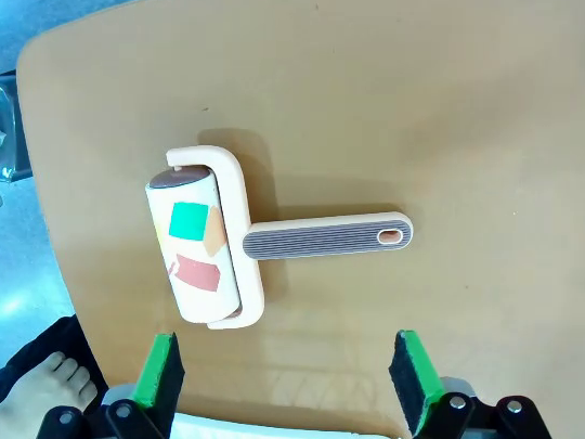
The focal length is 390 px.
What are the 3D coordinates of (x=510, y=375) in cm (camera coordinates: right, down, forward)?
(18.1, 13.1, 27.3)

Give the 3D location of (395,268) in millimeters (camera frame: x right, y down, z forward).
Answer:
(69, 32, 252)

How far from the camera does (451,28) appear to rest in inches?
7.32

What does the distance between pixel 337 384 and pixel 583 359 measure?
0.219 m

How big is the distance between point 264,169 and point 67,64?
168mm

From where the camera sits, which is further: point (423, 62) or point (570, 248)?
point (570, 248)

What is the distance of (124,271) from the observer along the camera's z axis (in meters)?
0.299

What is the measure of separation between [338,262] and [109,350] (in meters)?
0.248

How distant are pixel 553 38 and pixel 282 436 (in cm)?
36.8

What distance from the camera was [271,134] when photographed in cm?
23.2

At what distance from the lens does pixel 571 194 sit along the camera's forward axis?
208 millimetres

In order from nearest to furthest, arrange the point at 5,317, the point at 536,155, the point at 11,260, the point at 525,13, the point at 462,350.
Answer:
the point at 525,13, the point at 536,155, the point at 462,350, the point at 11,260, the point at 5,317

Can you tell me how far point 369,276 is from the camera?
0.851ft

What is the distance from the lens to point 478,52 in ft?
0.617

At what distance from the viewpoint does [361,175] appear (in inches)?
9.14

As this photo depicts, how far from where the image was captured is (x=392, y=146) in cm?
22.1

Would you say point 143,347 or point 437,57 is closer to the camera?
point 437,57

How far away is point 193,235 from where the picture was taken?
226mm

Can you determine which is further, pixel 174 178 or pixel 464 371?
pixel 464 371

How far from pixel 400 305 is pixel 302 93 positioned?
157 mm

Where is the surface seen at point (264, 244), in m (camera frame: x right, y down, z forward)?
(-0.017, 0.015, 0.239)

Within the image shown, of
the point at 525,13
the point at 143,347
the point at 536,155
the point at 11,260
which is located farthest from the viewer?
the point at 11,260

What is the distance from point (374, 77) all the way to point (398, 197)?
7.4 centimetres
